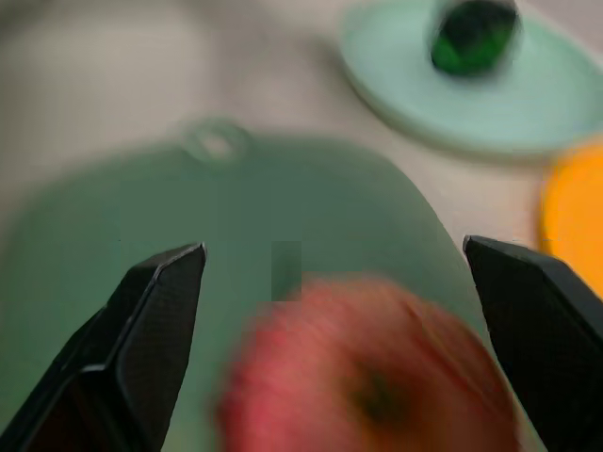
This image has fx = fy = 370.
Could you check which is nearer to the camera, the surface at (309, 46) or the surface at (408, 156)?

That's the surface at (408, 156).

Could you check which is nearer to the camera, the surface at (294, 51) or the surface at (364, 116)?

That's the surface at (364, 116).

Could you check which is nearer to the camera, the surface at (251, 137) or the surface at (485, 75)?

That's the surface at (251, 137).

what depth is the surface at (198, 268) at

Its depth is about 9.6cm.

